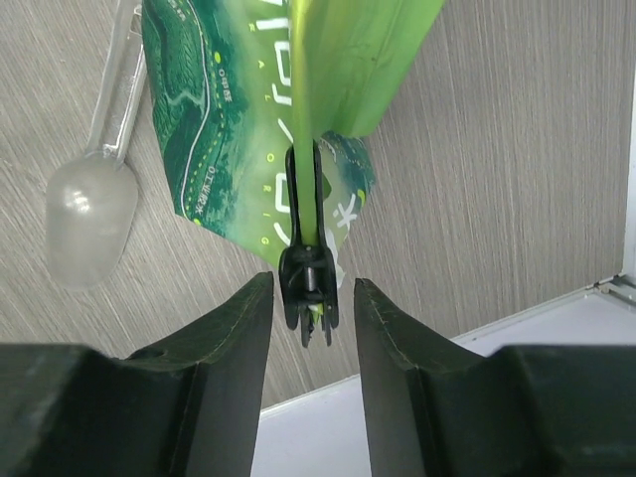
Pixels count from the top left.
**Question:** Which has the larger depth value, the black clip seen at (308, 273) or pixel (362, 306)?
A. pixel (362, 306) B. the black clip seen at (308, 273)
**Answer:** B

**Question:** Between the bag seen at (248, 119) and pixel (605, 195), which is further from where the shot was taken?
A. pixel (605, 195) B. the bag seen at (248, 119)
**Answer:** A

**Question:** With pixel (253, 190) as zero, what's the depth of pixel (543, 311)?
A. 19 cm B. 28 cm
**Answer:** B

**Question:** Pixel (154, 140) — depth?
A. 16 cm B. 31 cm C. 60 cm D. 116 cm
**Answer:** B

